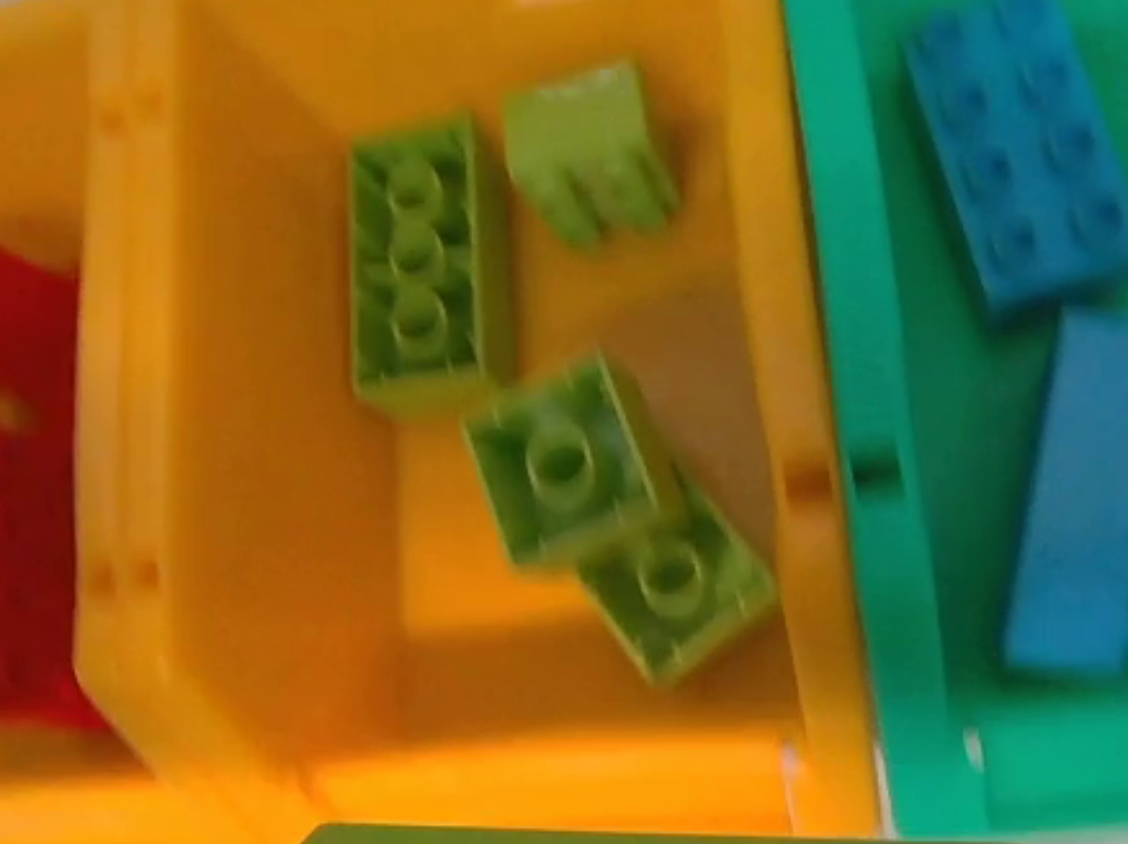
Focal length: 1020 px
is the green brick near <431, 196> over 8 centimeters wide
no
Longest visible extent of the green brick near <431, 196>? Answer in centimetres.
6
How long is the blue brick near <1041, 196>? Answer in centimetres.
6
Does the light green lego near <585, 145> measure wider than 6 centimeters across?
no
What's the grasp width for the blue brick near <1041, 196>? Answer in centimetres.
3
